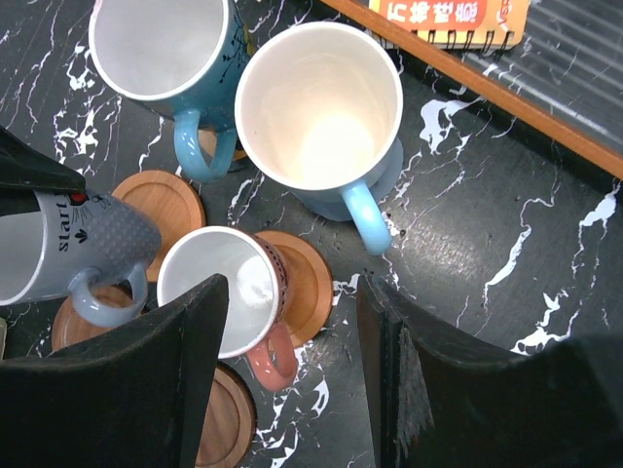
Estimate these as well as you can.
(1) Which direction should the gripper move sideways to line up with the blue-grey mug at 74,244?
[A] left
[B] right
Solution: A
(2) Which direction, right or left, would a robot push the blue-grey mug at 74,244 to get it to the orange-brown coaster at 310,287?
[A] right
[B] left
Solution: A
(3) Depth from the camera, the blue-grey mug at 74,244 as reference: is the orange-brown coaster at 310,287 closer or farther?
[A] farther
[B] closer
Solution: A
